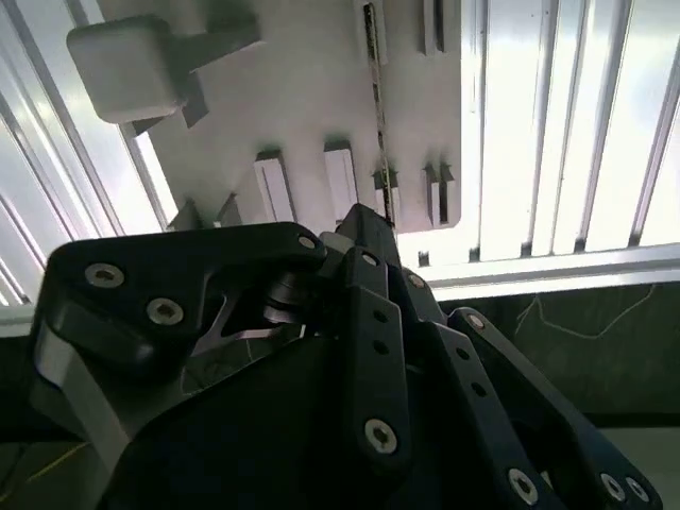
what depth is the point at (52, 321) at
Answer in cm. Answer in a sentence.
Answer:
From where the picture was taken, the point at (52, 321) is about 7.1 centimetres away.
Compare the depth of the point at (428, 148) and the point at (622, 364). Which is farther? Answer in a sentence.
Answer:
In terms of distance to the camera, between the point at (428, 148) and the point at (622, 364) the larger belongs to the point at (622, 364).
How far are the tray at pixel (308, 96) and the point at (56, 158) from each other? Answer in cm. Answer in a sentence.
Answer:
From the tray at pixel (308, 96) to the point at (56, 158) it is 19.4 centimetres.
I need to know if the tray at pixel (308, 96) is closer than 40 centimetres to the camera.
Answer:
yes
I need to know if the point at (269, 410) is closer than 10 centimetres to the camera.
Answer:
yes
